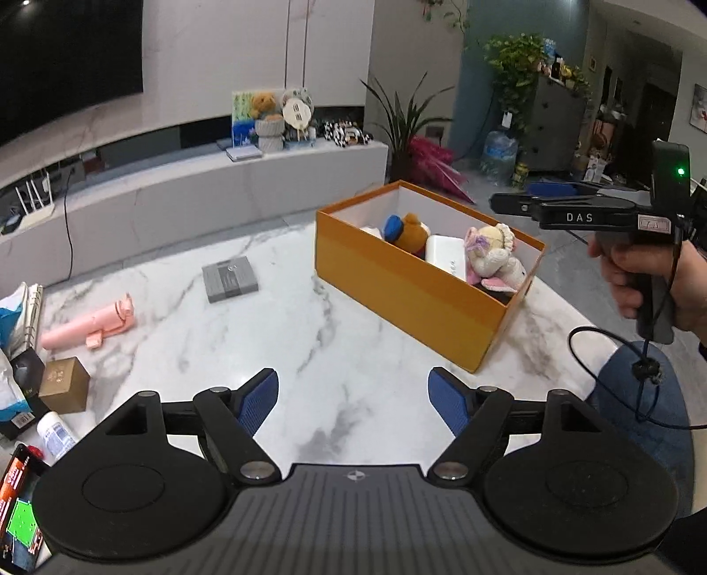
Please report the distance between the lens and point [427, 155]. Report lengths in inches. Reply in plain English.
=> 64.8in or so.
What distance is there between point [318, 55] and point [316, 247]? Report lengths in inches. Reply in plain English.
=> They're about 55.5in apart.
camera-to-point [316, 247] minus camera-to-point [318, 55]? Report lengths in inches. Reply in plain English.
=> Around -33.0in, I think.
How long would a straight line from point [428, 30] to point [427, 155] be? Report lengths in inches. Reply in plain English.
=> The distance is about 31.5in.
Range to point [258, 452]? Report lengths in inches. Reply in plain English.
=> It's about 2.6in away.
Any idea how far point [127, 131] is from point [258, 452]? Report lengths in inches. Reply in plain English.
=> 66.5in or so.
